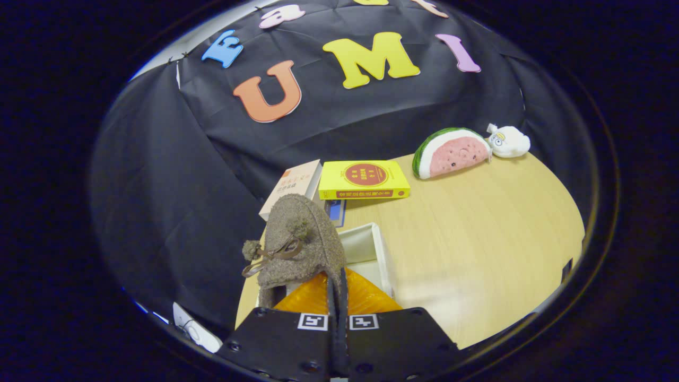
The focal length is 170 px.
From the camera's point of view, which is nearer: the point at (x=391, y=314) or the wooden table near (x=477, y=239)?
the point at (x=391, y=314)

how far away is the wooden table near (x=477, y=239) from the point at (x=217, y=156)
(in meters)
~1.181 m

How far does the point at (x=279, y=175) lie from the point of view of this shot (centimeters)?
~89.8 cm

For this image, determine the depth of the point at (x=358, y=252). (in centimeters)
~29.9 cm

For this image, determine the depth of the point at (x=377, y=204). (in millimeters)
~519 mm

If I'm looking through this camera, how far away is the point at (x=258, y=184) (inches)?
~36.5 in

